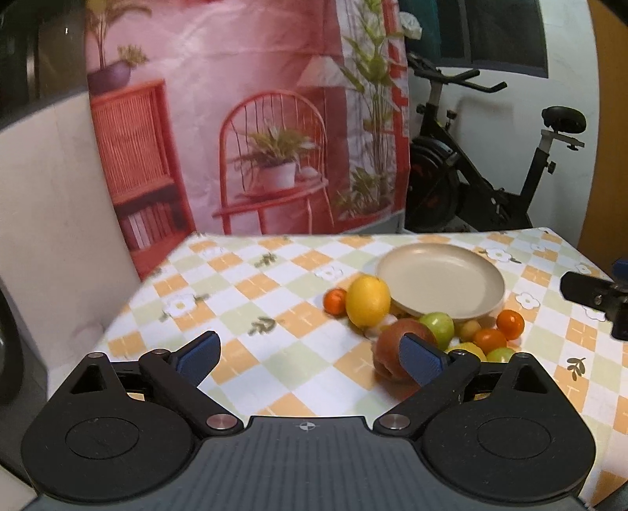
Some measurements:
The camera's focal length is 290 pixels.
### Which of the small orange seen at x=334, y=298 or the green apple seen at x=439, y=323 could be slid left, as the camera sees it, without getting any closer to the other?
the small orange

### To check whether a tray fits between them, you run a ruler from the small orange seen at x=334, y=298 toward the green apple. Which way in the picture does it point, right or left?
right

